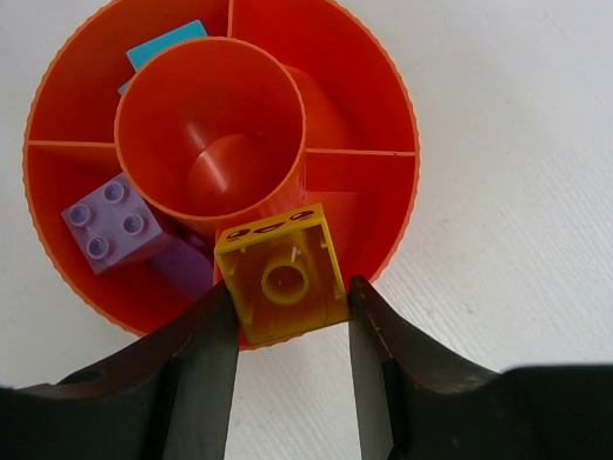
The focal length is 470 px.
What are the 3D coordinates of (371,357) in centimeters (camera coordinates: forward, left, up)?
(9.0, -1.2, -2.4)

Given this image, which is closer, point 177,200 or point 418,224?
point 177,200

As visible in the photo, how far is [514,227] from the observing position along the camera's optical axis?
0.268 meters

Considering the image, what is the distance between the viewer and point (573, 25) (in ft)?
0.941

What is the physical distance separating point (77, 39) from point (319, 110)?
0.115m

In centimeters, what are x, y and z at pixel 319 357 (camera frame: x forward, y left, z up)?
(25.6, -0.7, -7.0)

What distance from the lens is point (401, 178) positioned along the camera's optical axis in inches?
7.27

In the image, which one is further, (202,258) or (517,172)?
(517,172)

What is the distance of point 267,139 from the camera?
0.218 meters

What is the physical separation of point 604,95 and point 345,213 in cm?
18.3

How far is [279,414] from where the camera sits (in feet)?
0.826

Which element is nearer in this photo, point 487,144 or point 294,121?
point 294,121

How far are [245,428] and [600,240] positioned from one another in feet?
0.753

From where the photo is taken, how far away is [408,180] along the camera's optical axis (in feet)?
0.578

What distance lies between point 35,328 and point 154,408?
226 mm

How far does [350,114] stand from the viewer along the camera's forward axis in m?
0.233

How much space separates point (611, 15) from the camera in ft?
0.945

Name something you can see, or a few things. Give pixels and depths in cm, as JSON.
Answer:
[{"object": "yellow brick", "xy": [284, 271], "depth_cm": 12.6}, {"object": "dish", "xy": [394, 94], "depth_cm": 18.0}, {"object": "purple brick", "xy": [112, 224], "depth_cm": 18.6}]
